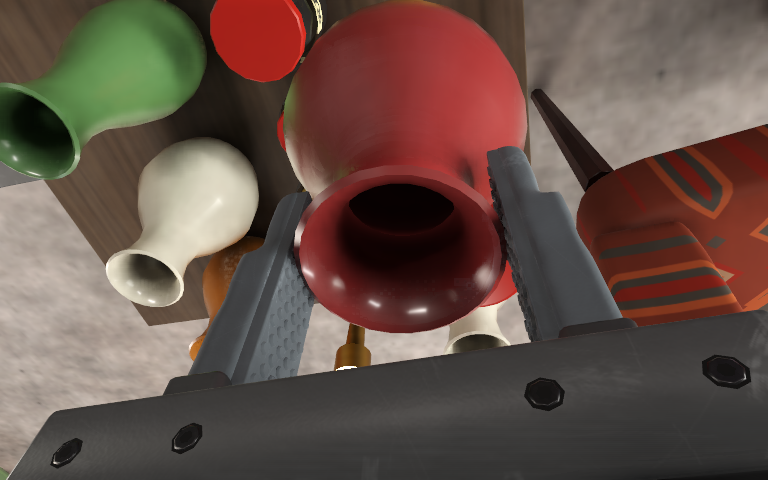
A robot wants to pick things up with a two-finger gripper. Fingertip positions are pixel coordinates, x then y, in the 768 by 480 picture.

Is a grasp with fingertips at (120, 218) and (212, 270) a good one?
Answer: Yes

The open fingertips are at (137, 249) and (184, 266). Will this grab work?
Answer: No

